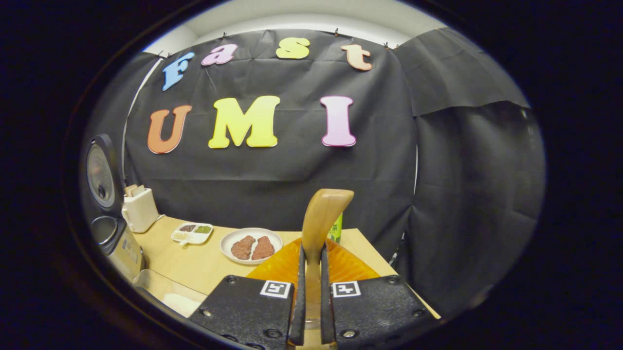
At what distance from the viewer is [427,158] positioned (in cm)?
65.7

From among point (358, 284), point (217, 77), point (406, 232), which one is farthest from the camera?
point (406, 232)

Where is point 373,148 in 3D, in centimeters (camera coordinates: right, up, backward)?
(30.5, 16.6, -71.9)

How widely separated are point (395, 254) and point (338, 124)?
986 millimetres

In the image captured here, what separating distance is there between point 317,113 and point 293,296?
2.473ft

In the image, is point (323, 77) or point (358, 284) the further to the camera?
point (323, 77)

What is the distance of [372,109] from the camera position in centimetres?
69.9

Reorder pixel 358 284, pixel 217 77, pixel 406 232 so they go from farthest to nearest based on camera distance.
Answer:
pixel 406 232 → pixel 217 77 → pixel 358 284

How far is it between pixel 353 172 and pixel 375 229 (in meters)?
0.38

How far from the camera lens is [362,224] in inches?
29.45

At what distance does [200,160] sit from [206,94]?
409mm

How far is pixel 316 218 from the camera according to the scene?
11.0 centimetres

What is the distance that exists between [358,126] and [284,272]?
75.2 centimetres

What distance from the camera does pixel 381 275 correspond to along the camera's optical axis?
0.998 ft

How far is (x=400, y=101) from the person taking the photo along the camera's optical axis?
2.270 feet

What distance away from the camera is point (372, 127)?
27.96 inches

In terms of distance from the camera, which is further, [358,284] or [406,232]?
[406,232]

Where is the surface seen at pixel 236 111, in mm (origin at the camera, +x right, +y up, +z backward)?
(-372, 375, -635)

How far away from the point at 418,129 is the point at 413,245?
0.77 m

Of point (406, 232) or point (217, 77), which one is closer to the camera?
point (217, 77)

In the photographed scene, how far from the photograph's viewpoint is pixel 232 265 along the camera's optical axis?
32.9 cm

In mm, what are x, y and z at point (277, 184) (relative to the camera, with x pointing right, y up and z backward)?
(-155, -34, -693)

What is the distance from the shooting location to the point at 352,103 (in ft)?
2.25
